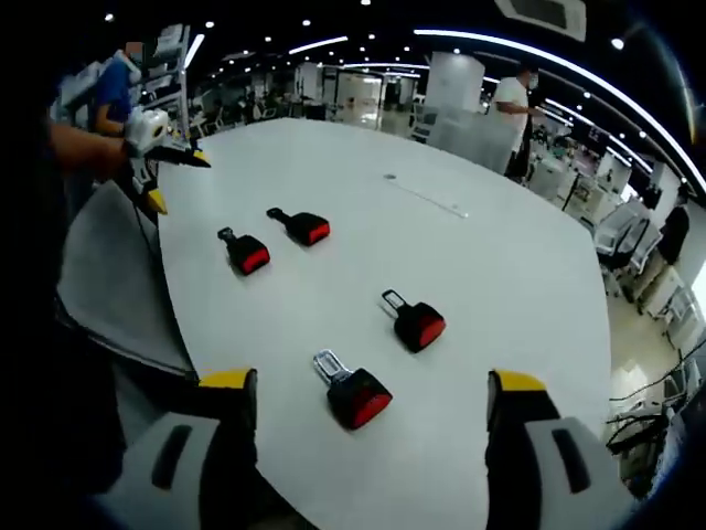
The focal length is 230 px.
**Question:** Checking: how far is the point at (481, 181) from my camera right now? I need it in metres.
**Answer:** 0.724 m

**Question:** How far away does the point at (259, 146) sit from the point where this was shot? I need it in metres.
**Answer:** 0.835 m

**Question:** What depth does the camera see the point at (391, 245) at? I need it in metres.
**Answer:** 0.392 m

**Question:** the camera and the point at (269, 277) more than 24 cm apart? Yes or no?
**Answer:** Yes

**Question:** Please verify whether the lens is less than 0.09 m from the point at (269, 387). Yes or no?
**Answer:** No

